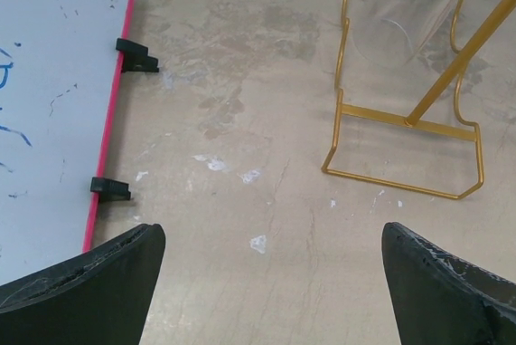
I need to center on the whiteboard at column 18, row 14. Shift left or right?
From what I can see, left.
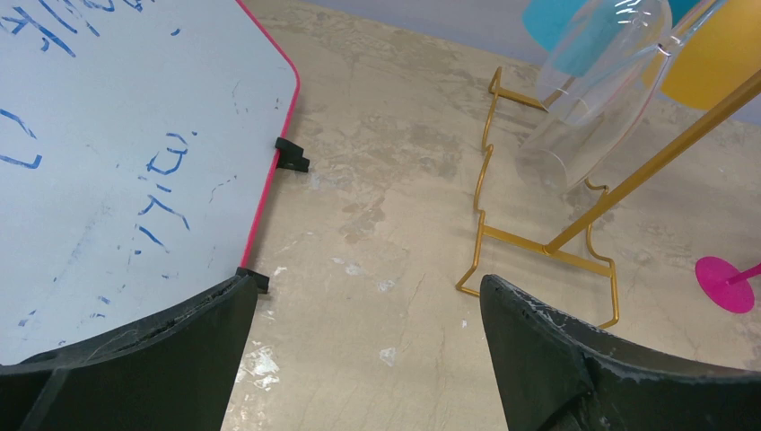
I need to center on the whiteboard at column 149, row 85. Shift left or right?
From what I can see, left.
